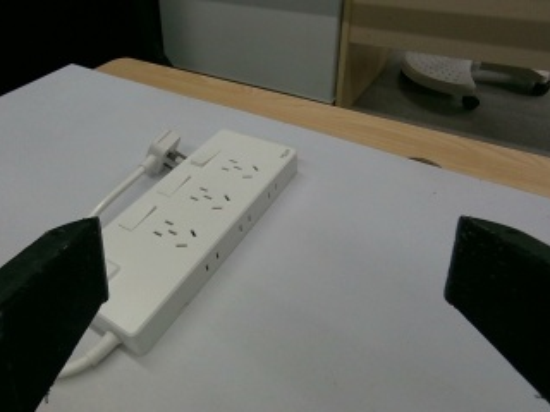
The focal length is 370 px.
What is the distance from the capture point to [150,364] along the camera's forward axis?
221mm

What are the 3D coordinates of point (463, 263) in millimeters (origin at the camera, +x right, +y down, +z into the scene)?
(44, 14, 92)

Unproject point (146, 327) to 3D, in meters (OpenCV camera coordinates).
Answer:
(-0.077, 0.073, 0.217)

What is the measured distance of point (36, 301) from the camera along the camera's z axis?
2.44 inches

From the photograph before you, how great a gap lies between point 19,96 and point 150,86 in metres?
0.190

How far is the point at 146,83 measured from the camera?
0.564 meters

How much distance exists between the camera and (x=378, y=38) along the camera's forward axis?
1380 mm

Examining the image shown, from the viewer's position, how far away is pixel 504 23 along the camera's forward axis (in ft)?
3.935

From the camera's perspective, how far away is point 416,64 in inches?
69.14

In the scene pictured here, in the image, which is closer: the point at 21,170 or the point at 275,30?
the point at 21,170

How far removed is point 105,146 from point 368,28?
4.070 feet

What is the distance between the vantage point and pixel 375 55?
175.4 cm

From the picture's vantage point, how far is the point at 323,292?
0.858ft

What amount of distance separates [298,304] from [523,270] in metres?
0.188

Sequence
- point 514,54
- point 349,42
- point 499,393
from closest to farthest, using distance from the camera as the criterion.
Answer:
1. point 499,393
2. point 514,54
3. point 349,42

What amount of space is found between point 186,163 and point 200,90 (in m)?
0.251

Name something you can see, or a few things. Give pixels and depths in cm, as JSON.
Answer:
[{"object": "power strip", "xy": [200, 220], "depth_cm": 27.9}]

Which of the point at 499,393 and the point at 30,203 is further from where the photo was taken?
the point at 30,203
